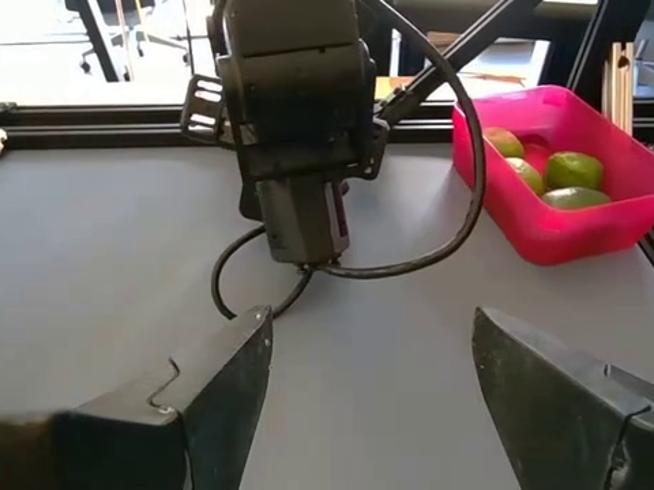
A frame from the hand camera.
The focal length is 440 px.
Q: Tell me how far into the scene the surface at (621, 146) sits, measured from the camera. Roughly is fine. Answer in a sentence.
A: From where the picture was taken, the surface at (621, 146) is about 39 centimeters away.
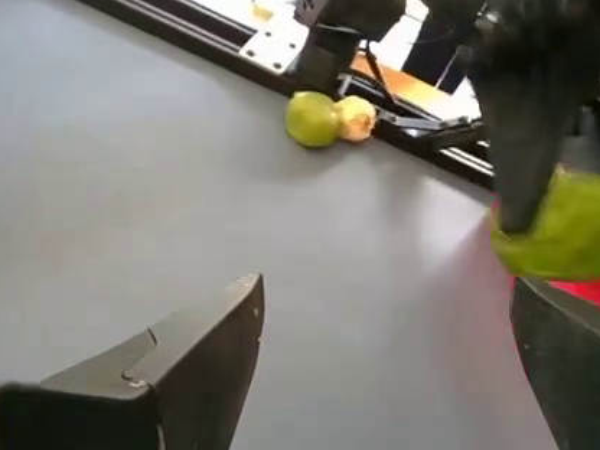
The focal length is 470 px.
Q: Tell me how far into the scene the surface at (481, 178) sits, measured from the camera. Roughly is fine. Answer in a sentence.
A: From where the picture was taken, the surface at (481, 178) is about 51 centimeters away.
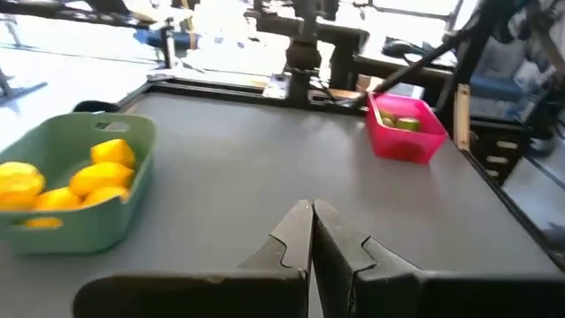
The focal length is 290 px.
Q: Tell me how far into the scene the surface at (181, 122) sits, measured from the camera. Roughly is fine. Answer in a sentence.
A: From where the picture was taken, the surface at (181, 122) is about 59 centimeters away.
